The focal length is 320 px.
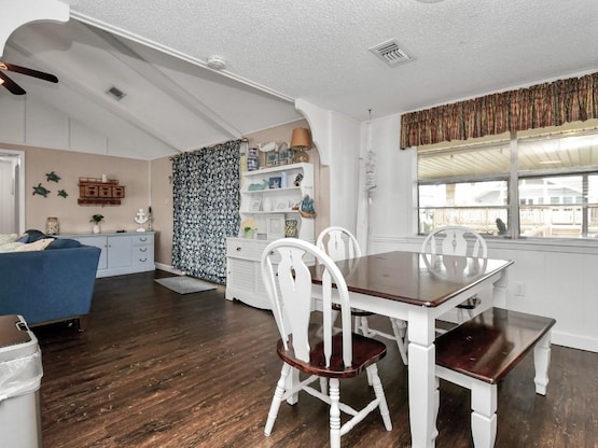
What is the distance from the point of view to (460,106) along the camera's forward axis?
3208mm

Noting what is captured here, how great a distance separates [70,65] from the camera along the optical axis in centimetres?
455

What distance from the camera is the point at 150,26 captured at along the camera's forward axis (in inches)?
82.1

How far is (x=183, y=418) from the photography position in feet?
5.88

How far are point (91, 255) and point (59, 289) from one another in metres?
0.38

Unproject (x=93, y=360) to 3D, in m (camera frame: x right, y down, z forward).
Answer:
(-1.60, 1.06, 2.52)

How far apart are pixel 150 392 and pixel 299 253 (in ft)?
4.86

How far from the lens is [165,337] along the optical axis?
296cm

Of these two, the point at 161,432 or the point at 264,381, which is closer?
the point at 161,432

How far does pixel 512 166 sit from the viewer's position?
307 cm

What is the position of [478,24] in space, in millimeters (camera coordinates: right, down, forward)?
(1130, -1254, 2006)

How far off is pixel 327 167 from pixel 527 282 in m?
2.26

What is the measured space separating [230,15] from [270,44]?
40 cm

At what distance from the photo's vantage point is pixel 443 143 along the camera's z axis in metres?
3.49

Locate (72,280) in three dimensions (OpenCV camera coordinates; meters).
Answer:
(-2.10, 0.53, 3.01)

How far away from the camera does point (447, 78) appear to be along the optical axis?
2778mm

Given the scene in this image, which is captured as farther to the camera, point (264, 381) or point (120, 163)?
point (120, 163)

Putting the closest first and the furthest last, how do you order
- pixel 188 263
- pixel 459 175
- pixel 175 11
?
pixel 175 11 → pixel 459 175 → pixel 188 263

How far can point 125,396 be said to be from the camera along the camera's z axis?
2.01m

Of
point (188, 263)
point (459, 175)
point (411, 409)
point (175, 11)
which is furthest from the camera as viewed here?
point (188, 263)

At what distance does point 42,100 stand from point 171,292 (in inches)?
164

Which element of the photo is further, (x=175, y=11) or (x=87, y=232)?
(x=87, y=232)

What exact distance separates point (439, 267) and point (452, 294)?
71 cm
